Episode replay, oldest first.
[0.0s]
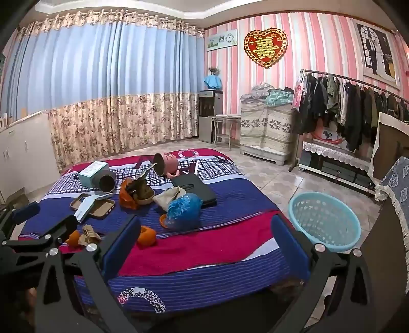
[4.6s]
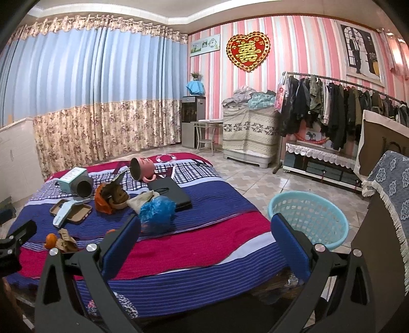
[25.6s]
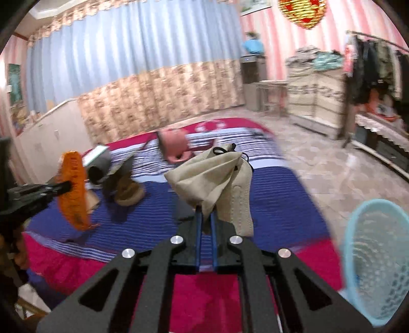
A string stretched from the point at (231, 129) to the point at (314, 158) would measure 44.8 inches.
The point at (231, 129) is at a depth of 17.7 inches.
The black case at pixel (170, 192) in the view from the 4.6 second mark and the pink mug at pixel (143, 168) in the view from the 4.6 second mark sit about 5.6 inches from each other.
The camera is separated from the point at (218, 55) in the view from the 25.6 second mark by 88.5 inches.
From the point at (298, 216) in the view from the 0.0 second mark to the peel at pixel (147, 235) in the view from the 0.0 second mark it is 18.2 inches.
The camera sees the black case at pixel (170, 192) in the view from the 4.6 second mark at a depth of 16.2 inches.
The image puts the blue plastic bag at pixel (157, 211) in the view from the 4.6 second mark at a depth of 10.8 inches.
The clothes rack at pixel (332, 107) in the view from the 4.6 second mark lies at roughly 49.4 inches from the camera.
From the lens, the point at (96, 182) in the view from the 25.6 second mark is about 13.0 inches away.
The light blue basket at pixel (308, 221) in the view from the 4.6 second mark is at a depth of 17.1 inches.
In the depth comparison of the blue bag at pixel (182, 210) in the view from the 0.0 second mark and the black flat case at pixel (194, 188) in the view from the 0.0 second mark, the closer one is the blue bag.
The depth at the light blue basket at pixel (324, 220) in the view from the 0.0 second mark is 16.2 inches.
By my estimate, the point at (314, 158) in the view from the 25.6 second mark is 45.4 inches from the camera.
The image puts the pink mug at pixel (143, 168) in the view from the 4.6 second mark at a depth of 18.9 inches.
